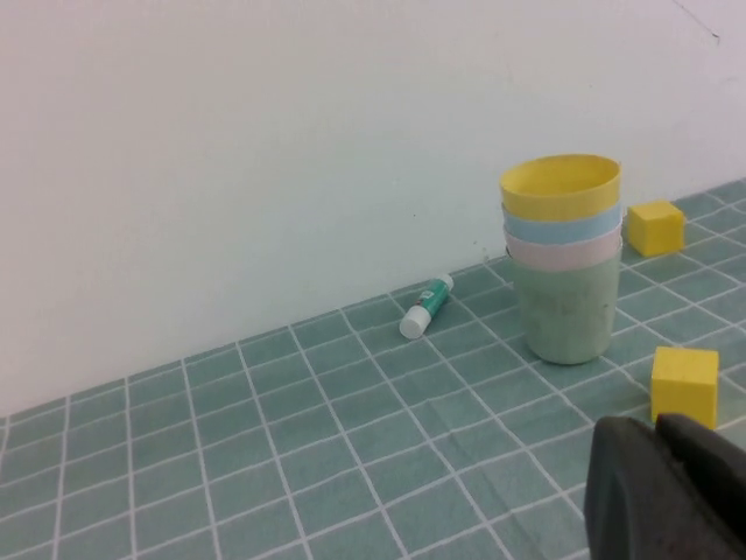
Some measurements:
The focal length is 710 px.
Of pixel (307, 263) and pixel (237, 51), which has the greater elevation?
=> It's pixel (237, 51).
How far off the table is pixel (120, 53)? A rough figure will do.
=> Its height is 10 in.
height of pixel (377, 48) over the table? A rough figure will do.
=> It's 9 in up.
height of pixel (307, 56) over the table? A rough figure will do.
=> It's 9 in up.
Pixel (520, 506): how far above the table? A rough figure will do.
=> Its height is 0 in.
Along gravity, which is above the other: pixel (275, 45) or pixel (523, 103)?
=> Pixel (275, 45) is higher.
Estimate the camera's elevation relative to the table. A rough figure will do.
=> The camera is at 12 in.
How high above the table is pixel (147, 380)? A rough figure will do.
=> It's 0 in up.
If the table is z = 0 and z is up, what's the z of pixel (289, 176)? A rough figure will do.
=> It's 5 in up.
